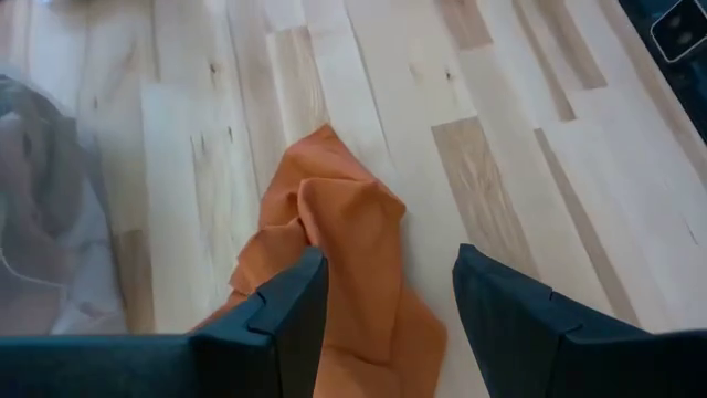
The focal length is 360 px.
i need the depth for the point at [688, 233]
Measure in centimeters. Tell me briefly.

Around 29.4 centimeters.

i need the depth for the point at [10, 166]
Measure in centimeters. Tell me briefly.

Around 24.4 centimeters.

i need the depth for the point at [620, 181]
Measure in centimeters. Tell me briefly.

Around 30.9 centimeters.

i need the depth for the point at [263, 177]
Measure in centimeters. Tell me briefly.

Around 32.1 centimeters.

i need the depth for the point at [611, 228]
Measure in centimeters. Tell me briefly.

Around 29.7 centimeters.

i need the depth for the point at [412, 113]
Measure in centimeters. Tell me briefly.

Around 33.6 centimeters.

